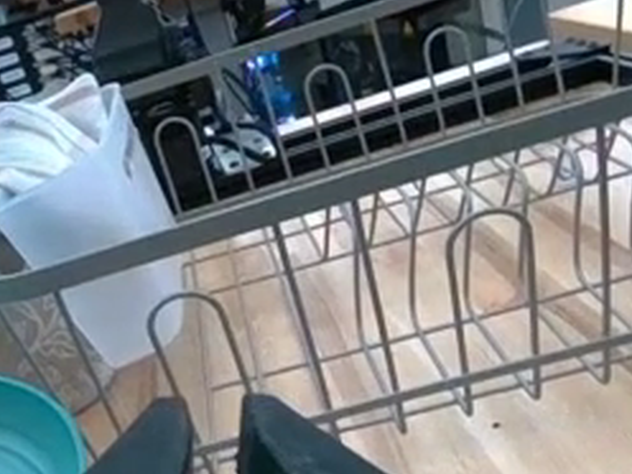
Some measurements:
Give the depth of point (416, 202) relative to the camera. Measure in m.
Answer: Roughly 0.543 meters from the viewpoint.
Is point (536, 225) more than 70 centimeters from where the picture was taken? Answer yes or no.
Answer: no
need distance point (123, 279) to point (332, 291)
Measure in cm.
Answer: The distance is about 14.9 centimeters.
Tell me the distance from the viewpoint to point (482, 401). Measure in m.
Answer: The camera is 0.371 meters from point (482, 401).
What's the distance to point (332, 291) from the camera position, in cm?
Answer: 49.8 centimeters from the camera.
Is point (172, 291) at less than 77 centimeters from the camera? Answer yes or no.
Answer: yes
